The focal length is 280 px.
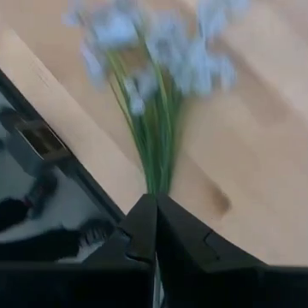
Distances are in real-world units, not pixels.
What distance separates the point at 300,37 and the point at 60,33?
230mm

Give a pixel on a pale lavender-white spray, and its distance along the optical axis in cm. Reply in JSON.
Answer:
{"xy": [146, 51], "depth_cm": 24.5}

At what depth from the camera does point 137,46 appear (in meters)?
0.249

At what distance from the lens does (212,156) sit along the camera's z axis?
0.873ft

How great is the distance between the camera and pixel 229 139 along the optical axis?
0.855ft

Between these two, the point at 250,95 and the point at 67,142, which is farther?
the point at 67,142

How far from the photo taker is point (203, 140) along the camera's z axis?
0.874 ft

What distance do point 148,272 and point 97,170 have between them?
0.271 meters

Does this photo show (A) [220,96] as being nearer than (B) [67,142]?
Yes

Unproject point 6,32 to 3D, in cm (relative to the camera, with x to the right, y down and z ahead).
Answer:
(-17.1, -14.1, 30.3)

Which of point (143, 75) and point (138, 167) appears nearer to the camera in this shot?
point (143, 75)

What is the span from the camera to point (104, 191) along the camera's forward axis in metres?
0.299

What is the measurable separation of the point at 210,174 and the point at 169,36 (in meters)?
0.131

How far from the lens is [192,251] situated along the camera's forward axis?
63 mm

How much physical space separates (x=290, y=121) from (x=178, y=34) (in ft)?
0.400

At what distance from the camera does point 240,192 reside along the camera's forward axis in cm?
26.5

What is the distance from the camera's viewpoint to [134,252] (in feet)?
0.197

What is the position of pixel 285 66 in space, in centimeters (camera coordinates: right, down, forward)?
(11.1, -7.4, 24.2)
